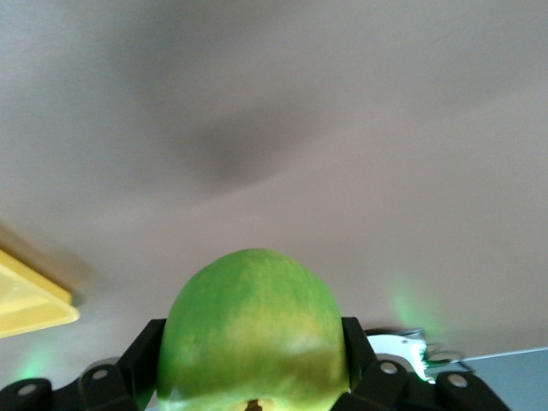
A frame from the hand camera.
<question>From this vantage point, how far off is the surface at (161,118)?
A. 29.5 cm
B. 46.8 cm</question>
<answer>A</answer>
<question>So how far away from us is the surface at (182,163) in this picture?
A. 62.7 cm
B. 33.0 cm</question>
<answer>B</answer>
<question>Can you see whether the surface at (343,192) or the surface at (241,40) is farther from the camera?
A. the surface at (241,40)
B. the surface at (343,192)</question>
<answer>B</answer>
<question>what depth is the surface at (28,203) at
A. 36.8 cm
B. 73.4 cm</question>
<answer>A</answer>
